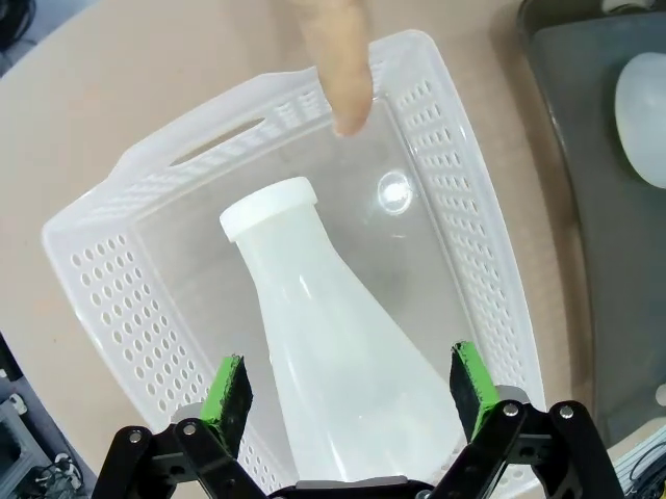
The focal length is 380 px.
point (x=169, y=204) depth estimate:
22.1 centimetres
point (x=459, y=68) camera distance:
20.5 centimetres
straight-line distance point (x=421, y=226) to point (x=191, y=132):
14.4 centimetres
Euclidean point (x=475, y=68)–point (x=184, y=351):
26.6 centimetres
farther one between point (x=184, y=351) and point (x=191, y=132):
Point (x=184, y=351)
point (x=553, y=114) depth (from camera):
20.6 centimetres
